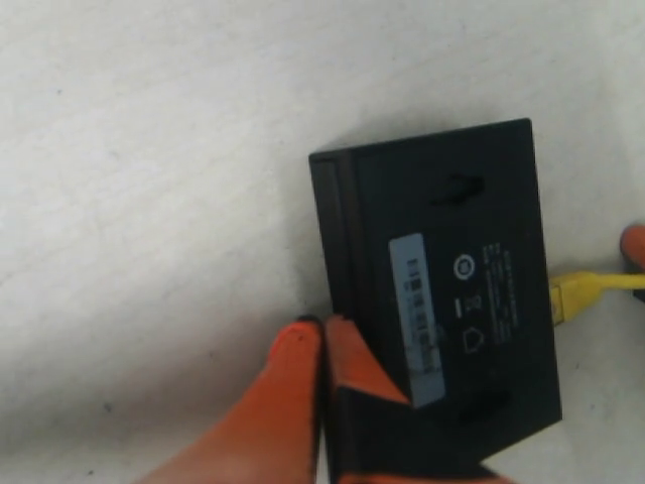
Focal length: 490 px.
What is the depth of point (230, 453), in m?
0.064
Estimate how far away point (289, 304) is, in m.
0.125
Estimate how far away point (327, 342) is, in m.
0.102
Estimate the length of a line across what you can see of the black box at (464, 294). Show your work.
Real span: about 5.2 cm
Edge pixels: (344, 314), (547, 281)
Span in pixels = sqrt((547 - 344)^2 + (314 - 281)^2) = 206 px
